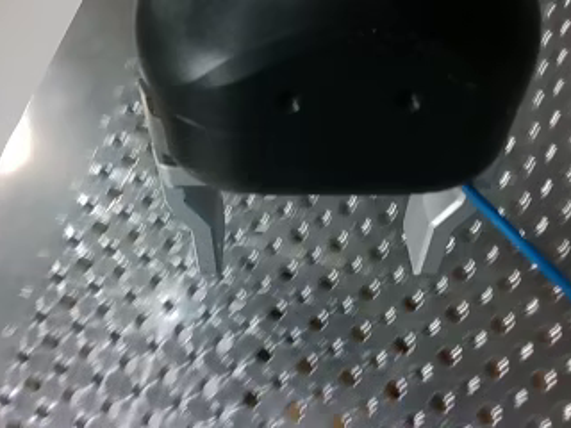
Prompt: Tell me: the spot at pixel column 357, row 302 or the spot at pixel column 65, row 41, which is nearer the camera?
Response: The spot at pixel column 357, row 302

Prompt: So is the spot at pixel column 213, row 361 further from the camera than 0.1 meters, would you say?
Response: Yes

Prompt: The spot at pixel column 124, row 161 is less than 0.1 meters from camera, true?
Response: No

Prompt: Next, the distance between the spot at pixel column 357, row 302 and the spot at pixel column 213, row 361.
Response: Approximately 0.073 meters

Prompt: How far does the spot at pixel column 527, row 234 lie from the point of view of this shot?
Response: Approximately 0.260 meters

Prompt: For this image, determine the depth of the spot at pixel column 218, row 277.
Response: Approximately 0.264 meters

